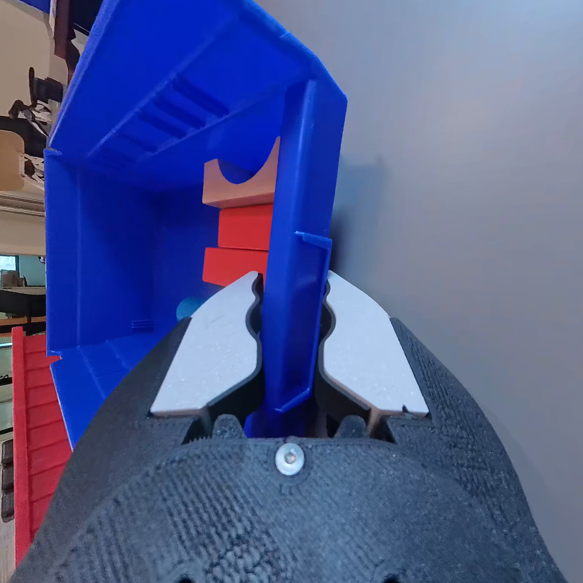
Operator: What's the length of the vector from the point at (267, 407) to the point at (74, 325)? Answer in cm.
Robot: approximately 28.0 cm
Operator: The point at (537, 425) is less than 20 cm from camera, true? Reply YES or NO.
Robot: YES
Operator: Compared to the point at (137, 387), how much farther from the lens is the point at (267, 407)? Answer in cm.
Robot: approximately 4.2 cm
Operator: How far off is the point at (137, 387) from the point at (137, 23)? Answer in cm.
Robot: approximately 12.6 cm
